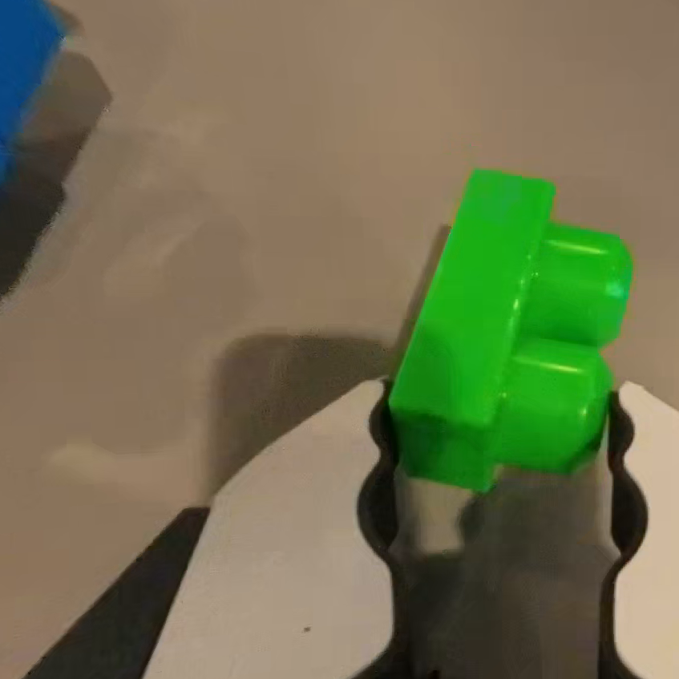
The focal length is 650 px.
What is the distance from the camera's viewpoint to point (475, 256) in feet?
0.425

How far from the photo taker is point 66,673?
0.073 m

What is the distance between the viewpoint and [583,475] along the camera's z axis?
0.532ft

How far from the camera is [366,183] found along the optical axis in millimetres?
203

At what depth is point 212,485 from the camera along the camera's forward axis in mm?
161

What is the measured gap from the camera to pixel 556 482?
6.35 inches

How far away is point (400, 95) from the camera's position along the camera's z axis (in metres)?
0.218

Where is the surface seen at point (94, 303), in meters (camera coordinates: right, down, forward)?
(-0.055, -0.006, 0.183)

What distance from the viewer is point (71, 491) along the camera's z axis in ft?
0.528

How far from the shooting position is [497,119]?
0.216 meters
